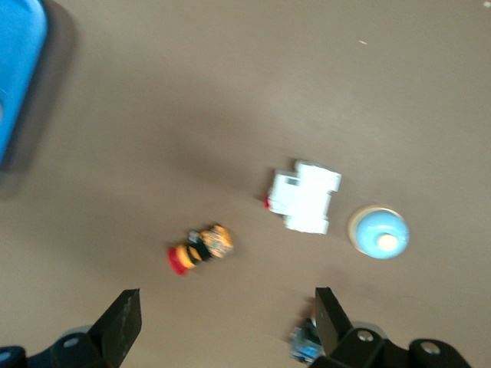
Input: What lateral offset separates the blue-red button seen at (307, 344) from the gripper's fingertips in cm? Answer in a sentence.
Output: The left-right offset of the blue-red button seen at (307, 344) with respect to the end effector is 8.9 centimetres to the right.
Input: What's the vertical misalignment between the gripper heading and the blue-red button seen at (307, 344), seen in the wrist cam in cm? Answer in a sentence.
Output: On the wrist cam picture, the blue-red button seen at (307, 344) is away from where the fingers aim, vertically, by 16.8 centimetres down.
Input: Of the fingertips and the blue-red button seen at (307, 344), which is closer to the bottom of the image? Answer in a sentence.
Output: The blue-red button seen at (307, 344) is closer to the bottom edge than the fingertips.
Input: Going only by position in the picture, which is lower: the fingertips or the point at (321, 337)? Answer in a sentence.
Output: The point at (321, 337) is lower in the picture.
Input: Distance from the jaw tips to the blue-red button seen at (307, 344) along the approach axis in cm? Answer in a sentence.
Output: In the pointing direction, the distance still to close between the jaws and the blue-red button seen at (307, 344) is 19.4 centimetres.
